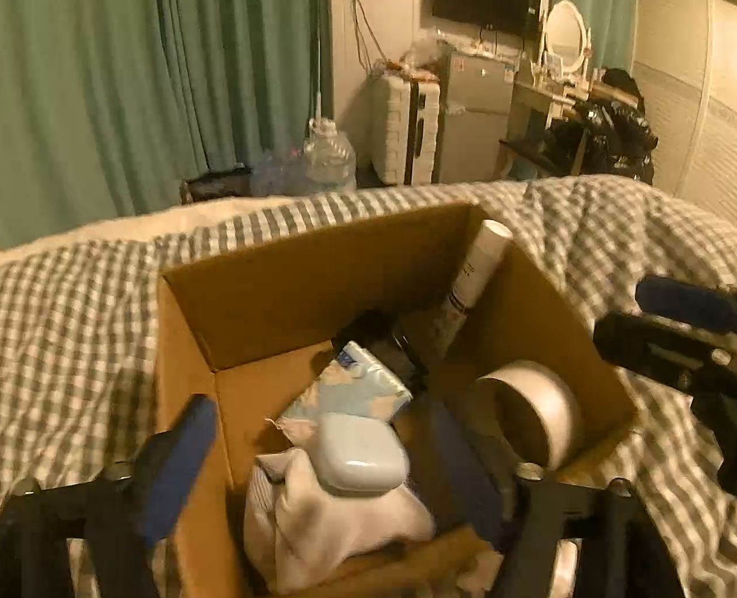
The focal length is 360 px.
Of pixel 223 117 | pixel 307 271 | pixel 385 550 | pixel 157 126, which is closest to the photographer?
pixel 385 550

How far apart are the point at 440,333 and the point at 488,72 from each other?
1.866m

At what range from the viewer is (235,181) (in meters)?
1.883

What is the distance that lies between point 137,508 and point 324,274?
0.196m

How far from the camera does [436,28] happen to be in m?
1.638

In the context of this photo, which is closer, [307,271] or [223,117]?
[307,271]

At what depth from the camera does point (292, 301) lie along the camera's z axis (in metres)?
0.244

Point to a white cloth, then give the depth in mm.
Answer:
(330, 529), 150 mm

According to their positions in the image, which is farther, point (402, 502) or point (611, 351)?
point (402, 502)

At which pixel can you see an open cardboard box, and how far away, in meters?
(290,287), 0.235 meters

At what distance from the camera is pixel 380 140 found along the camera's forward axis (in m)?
1.824

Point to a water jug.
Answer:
[328, 154]

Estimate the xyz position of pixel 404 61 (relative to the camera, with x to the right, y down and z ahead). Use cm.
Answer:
(25.1, -134.8, 170.2)

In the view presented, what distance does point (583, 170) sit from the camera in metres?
1.241

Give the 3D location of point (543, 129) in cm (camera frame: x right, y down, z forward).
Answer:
(107.8, -100.4, 177.5)

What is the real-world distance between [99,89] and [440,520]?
1496mm

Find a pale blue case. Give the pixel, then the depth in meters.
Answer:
(362,452), 0.163 meters

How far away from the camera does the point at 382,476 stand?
0.160 m

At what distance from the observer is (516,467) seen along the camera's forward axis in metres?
0.079

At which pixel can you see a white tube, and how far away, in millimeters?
[480, 264], 234 millimeters

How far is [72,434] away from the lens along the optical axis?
0.187 metres

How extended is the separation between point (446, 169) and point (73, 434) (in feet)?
6.552

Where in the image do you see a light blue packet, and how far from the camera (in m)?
[353, 391], 0.215 m
